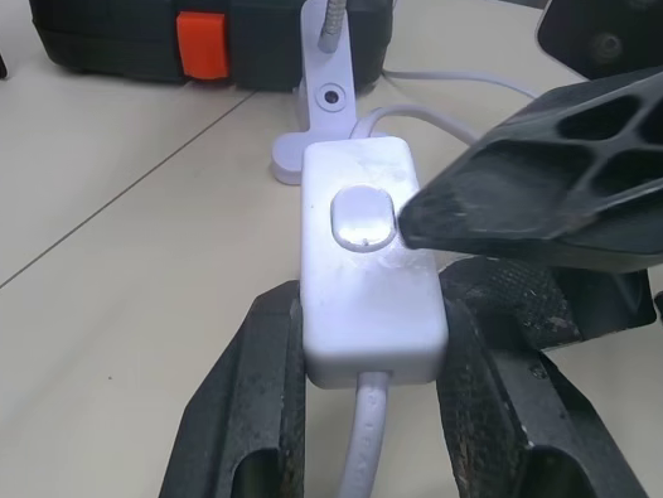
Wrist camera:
depth of point <112, 207>: 25.9 cm.
distance between the small white switch near <369, 261> and point <112, 207>: 21.5 cm.
spatial distance point <455, 382> to point <518, 126>: 4.2 cm.
lens-to-point <511, 372> distance: 6.7 cm.
estimated depth of the small white switch near <369, 261>: 8.4 cm.
distance between point <511, 372> and point <127, 375>: 16.6 cm.
